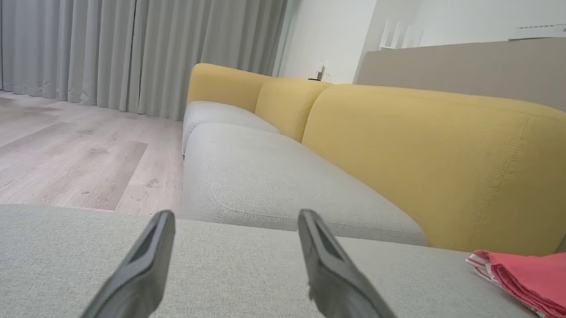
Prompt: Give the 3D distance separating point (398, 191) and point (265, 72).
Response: 309.4 cm

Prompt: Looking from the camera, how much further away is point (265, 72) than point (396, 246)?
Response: 326.4 cm

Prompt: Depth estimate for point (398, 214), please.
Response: 81.5 cm

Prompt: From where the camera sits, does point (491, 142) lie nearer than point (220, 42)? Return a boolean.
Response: true

